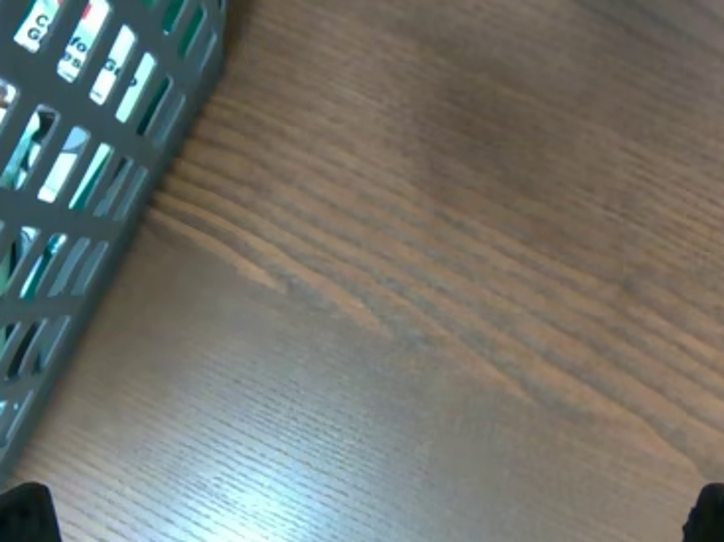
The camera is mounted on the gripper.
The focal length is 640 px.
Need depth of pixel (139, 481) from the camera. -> In camera coordinates, pixel (139, 481) has a depth of 32.5 cm.
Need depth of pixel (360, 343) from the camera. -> In camera coordinates, pixel (360, 343) has a depth of 32.5 cm.
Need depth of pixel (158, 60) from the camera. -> In camera coordinates, pixel (158, 60) has a depth of 26.4 cm.
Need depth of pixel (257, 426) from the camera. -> In camera coordinates, pixel (257, 426) has a depth of 32.4 cm.
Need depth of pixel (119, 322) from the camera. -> In camera coordinates, pixel (119, 322) has a depth of 33.4 cm.
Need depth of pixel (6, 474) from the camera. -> In camera coordinates, pixel (6, 474) has a depth of 32.2 cm.
